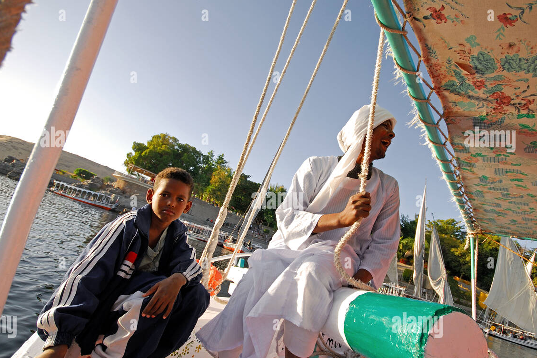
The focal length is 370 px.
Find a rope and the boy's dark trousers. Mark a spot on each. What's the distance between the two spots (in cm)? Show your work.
Rope: at (363, 174), depth: about 156.4 cm
Boy's dark trousers: at (144, 331), depth: about 153.3 cm
Offset in the image plane: about 112.6 cm
Depth offset = 156.4 - 153.3 = 3.1 cm
Total distance = sqrt(offset in the image plane^2 + depth offset^2) = sqrt(112.6^2 + 3.1^2) = 112.6 cm
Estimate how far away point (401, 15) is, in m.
1.567
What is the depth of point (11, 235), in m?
1.200
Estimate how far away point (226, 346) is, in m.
1.617
